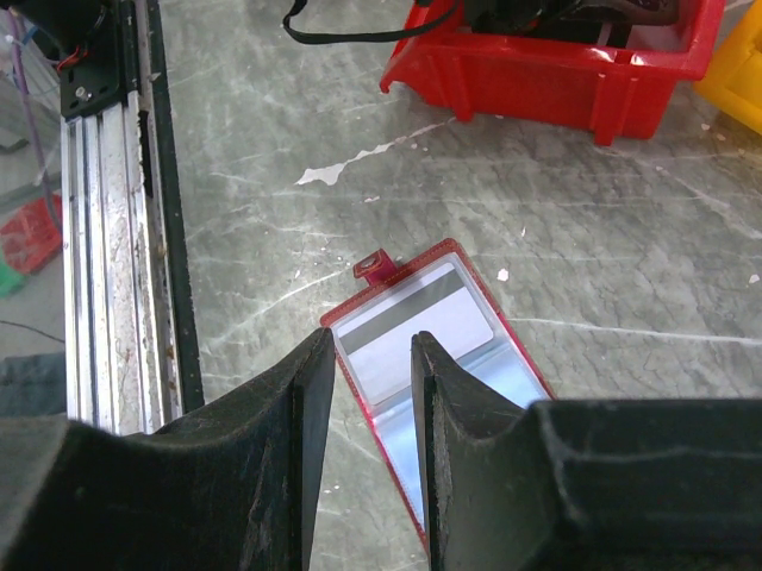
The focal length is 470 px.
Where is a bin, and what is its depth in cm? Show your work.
Pixel: (610, 92)
Opposite edges: (382, 76), (704, 71)
Apparent size = √((704 - 382)² + (76 - 71)²) = 322 px
Actual size ≈ 18.0 cm
Distance = focal length · actual size / apparent size = 470 · 18.0 / 322 = 26.3 cm
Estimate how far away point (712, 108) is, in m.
0.27
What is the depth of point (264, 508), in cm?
7.8
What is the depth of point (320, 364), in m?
0.14
